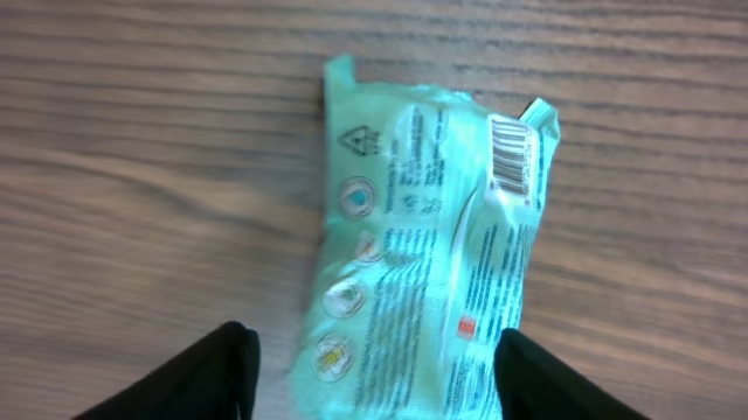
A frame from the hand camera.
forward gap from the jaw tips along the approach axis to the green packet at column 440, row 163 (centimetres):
3.7
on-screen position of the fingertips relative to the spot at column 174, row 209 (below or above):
below
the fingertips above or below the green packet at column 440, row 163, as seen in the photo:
below
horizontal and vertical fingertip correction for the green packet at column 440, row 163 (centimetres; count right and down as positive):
+2.0, -3.5
